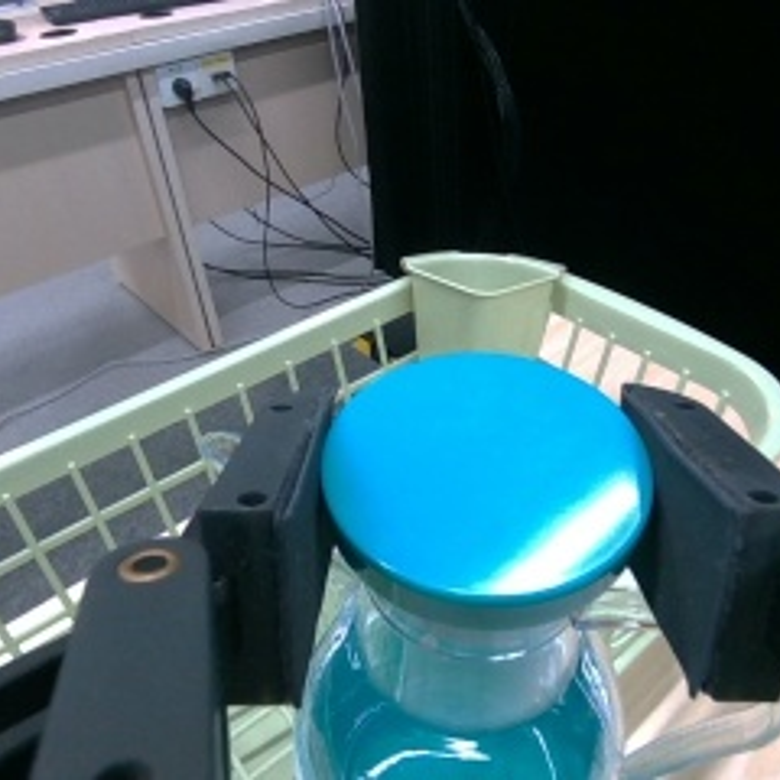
[request] How wide is the round blue lid from the gripper's point of view (millimeters)?
[reply] 39
[request] What's the range from the camera to the round blue lid (millimeters)?
[reply] 82
